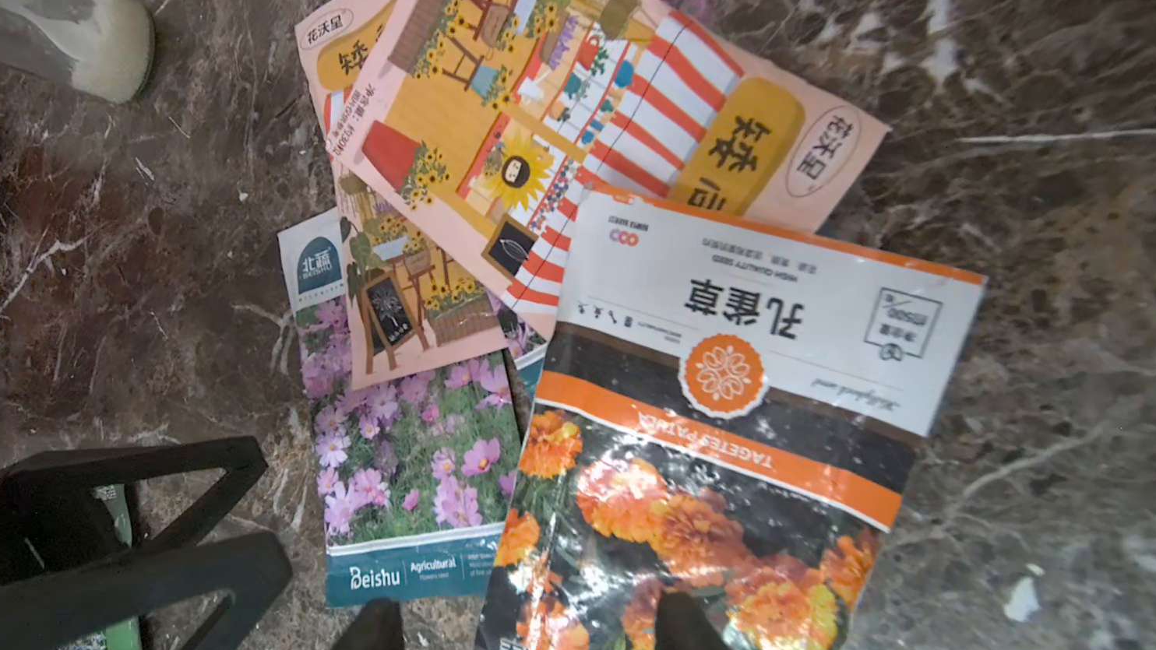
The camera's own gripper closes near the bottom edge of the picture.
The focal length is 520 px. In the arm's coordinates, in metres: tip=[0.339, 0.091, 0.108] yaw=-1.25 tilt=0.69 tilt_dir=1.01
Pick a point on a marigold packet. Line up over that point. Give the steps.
Marigold packet: pixel (714, 507)
Going straight down, the gripper lands at: (654, 504)
Gap right in the picture ≈ 0.018 m
Gap up in the picture ≈ 0.001 m
Picture right, in the arm's axes = (cos(yaw), sin(yaw)) = (cos(-1.25), sin(-1.25)) = (0.315, -0.949)
Picture up, in the arm's axes = (-sin(yaw), cos(yaw)) = (0.949, 0.315)
Move = gap right × picture right + gap up × picture up = 0.018 × (0.315, -0.949) + 0.001 × (0.949, 0.315) = (0.007, -0.017) m
Goal = tip + move = (0.339, 0.091) + (0.007, -0.017) = (0.346, 0.074) m
Length of the move = √(0.007² + (-0.017)²) = 0.018 m
Lined up before moving (within 0.02 m)? 0.018 < 0.02, so yes
